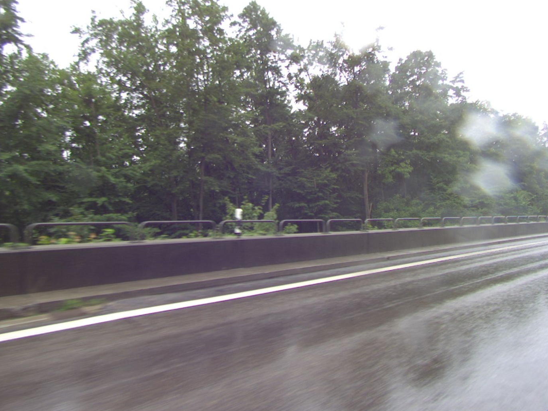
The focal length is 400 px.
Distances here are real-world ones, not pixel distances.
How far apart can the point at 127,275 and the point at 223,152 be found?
1738 cm

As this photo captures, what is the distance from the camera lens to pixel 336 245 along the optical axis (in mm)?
11933

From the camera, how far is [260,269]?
9.05 m

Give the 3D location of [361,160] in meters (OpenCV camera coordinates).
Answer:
(7.43, -3.69, 34.73)

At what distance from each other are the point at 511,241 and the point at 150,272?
1874cm

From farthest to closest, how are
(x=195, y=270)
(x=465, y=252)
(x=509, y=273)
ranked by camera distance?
(x=465, y=252) > (x=509, y=273) > (x=195, y=270)

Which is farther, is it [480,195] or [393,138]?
[393,138]

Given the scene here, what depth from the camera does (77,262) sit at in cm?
669

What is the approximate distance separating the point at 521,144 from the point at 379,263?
2318 inches

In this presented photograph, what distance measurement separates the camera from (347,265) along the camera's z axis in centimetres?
1080

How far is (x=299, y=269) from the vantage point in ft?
31.5

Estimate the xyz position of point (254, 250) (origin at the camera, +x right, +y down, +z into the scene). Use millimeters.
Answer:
(-497, 1054, 9611)

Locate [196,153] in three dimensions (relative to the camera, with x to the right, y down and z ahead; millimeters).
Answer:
(-4793, -3061, 24158)

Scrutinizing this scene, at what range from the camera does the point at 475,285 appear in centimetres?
834

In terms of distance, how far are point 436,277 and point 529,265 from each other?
3.95 m

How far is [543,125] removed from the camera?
2421 inches

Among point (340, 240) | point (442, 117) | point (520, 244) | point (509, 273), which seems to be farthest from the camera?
point (442, 117)

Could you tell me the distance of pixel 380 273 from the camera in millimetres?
9569

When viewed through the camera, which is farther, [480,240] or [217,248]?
[480,240]

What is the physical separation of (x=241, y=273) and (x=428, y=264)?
5820 mm

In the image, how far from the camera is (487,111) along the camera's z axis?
58.0m

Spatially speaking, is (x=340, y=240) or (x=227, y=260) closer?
(x=227, y=260)

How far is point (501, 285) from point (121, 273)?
7582mm
